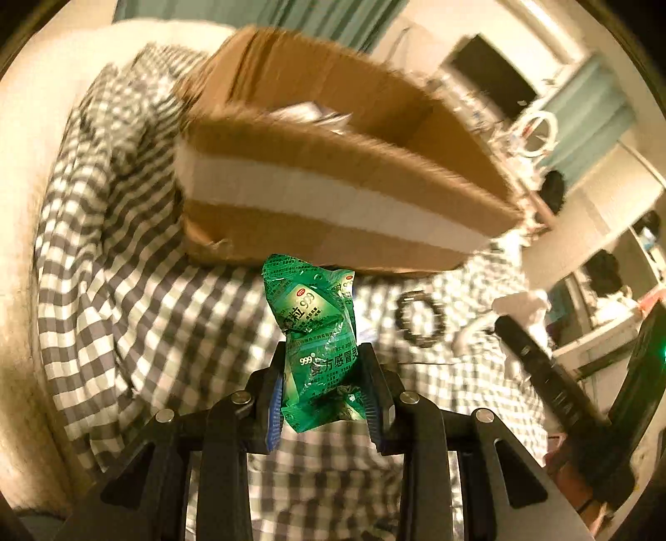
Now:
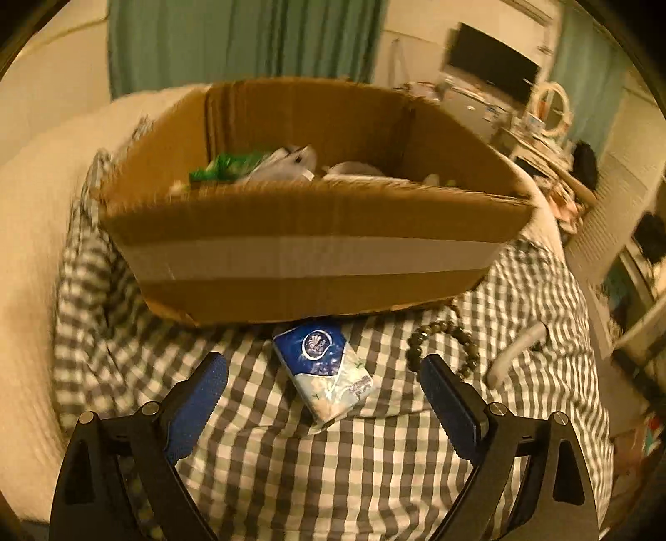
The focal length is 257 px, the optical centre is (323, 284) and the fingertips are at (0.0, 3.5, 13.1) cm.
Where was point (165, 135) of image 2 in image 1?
[223, 62]
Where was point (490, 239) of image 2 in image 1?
[479, 230]
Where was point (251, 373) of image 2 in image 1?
[263, 313]
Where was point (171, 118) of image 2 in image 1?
[229, 49]
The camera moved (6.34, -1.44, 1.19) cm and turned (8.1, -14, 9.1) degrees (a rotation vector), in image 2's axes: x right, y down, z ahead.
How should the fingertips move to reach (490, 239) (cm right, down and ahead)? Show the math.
Match in image 1: (479, 230)
Lens distortion: too large to triangulate
Estimated depth: about 14.5 cm
Right of the camera: about 11.3 cm
Down from the camera: about -3.1 cm
Offset = (right, down, depth) - fingertips = (11.3, -3.1, 14.5) - (0.0, 3.5, 13.1) = (11.3, -6.6, 1.4) cm
Would the fingertips close on that exact spot? no
